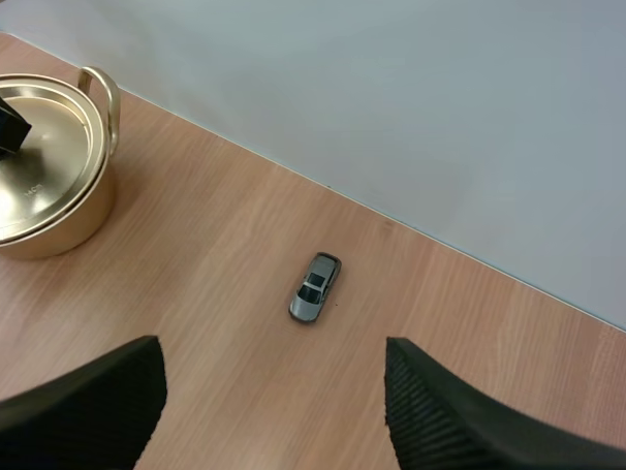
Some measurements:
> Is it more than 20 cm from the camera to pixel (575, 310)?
yes
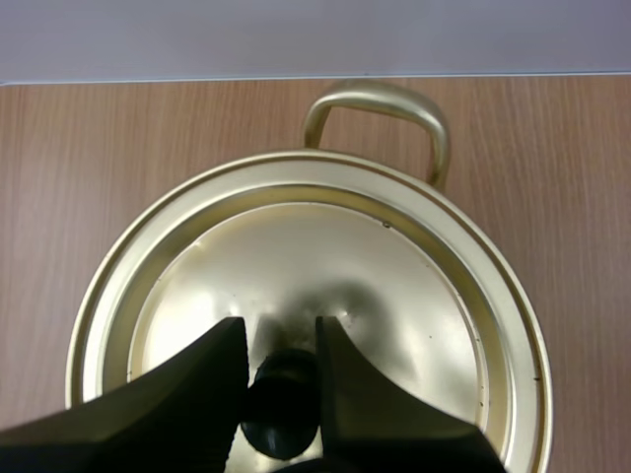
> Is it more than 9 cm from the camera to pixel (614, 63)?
yes
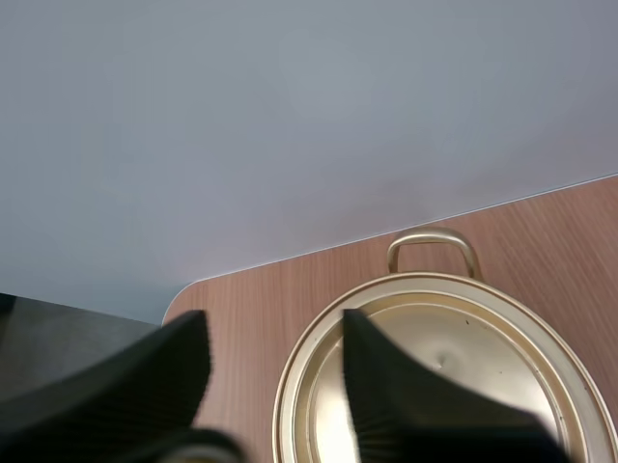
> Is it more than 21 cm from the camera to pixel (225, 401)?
yes
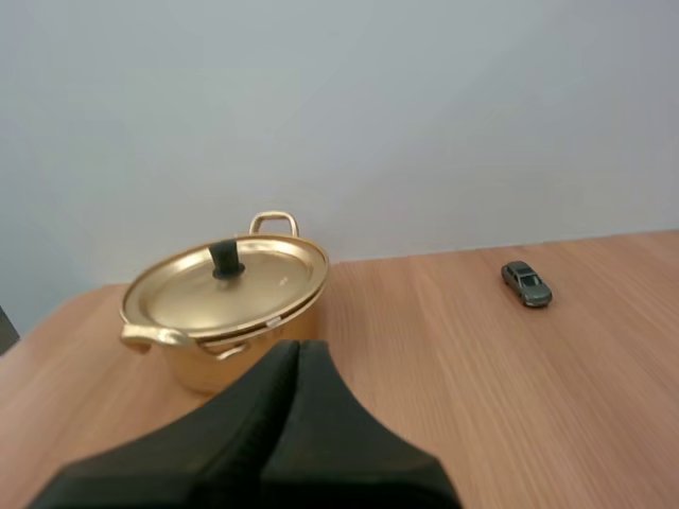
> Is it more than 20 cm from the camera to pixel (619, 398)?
yes
